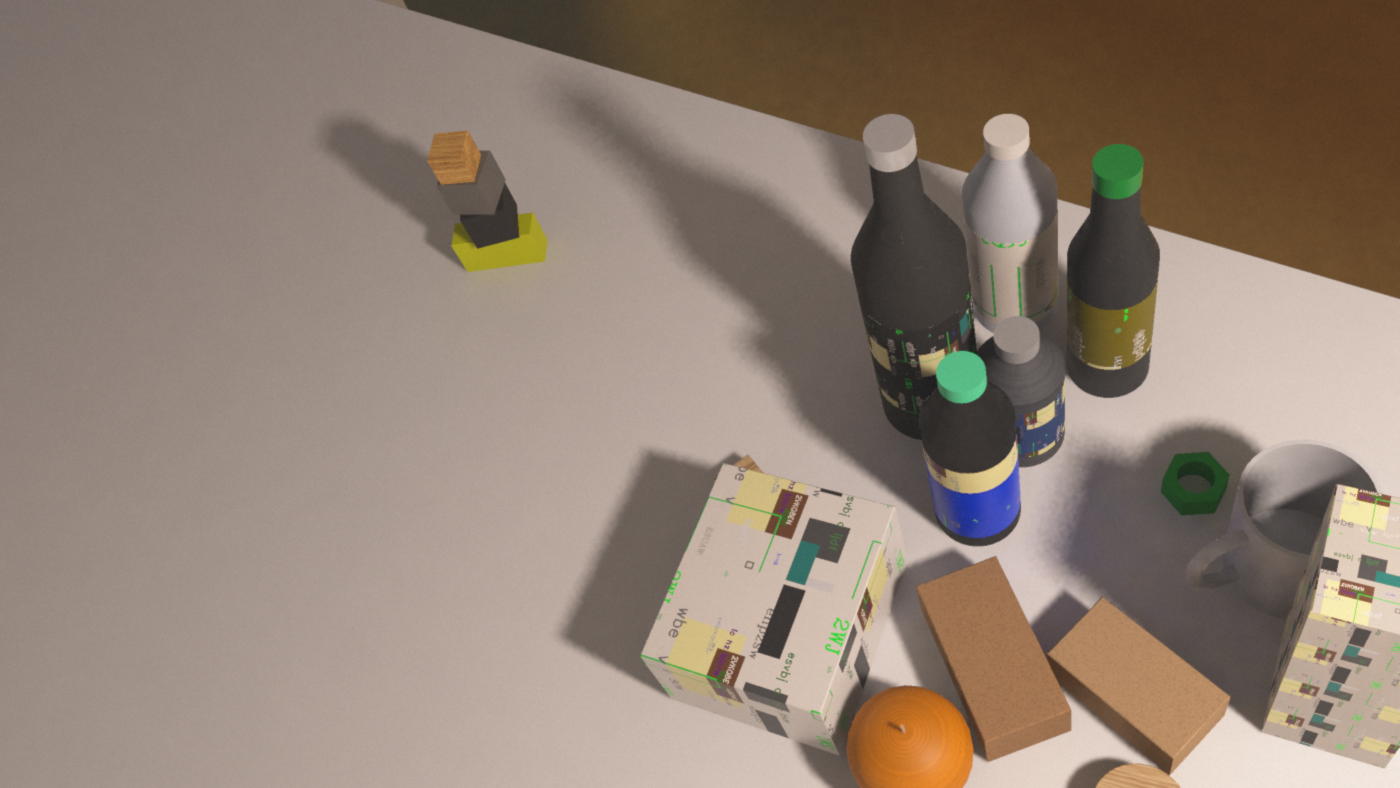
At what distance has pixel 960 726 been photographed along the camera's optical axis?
82.1 centimetres

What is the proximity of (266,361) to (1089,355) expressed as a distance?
0.725 metres

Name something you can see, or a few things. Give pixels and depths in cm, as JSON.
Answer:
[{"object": "block", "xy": [476, 191], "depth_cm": 109.1}, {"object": "bottle", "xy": [1029, 385], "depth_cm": 88.5}]

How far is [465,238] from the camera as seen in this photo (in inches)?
45.83

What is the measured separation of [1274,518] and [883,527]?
0.274 meters

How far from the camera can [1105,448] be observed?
0.959 metres

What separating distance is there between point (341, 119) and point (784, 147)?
480 millimetres

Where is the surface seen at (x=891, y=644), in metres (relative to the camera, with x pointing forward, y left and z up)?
(0.918, -0.135, -0.176)

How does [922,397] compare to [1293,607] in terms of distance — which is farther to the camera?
[922,397]

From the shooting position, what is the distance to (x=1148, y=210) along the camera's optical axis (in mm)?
2061

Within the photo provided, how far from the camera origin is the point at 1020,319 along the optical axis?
88.0 cm

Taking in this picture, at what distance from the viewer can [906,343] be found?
886 millimetres

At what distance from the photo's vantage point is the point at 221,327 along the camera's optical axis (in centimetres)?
123.3

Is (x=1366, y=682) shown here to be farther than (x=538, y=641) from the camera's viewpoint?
No

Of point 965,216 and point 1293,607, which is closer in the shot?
point 1293,607

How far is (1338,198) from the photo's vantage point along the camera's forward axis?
199.2 cm

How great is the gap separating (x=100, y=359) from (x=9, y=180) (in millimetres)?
322

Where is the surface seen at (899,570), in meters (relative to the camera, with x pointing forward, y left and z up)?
(0.929, -0.142, -0.126)
